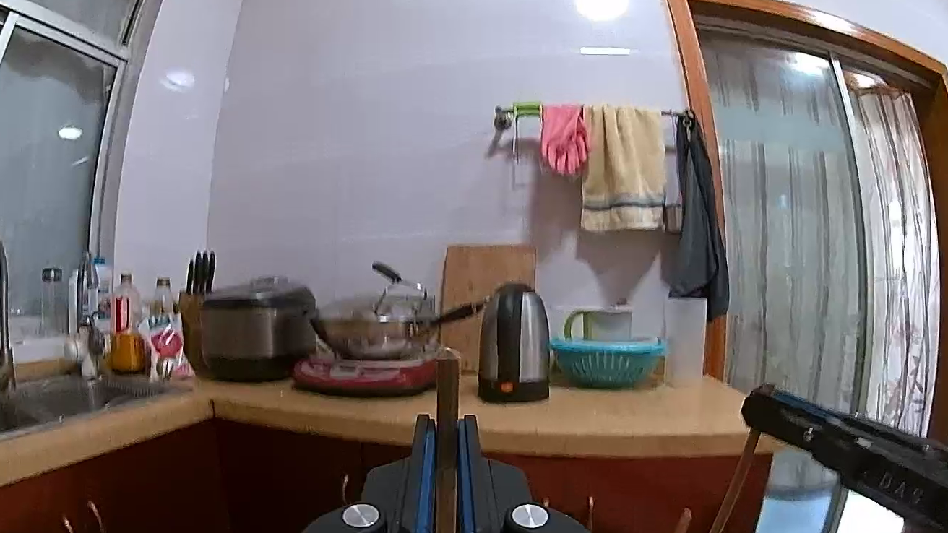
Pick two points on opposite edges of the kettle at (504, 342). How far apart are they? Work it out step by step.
Real size ≈ 13.5 cm
Endpoints: (480, 342), (548, 342)
Size in the image = 548 - 480 = 68 px
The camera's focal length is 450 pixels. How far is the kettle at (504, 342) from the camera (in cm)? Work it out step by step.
Depth = focal length * real size / size in the image = 450 * 13.5 / 68 = 89.3 cm
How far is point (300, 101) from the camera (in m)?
1.397
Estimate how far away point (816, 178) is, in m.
1.204
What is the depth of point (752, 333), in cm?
131.6
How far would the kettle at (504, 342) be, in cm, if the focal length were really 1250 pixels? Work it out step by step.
Depth = focal length * real size / size in the image = 1250 * 13.5 / 68 = 248.2 cm
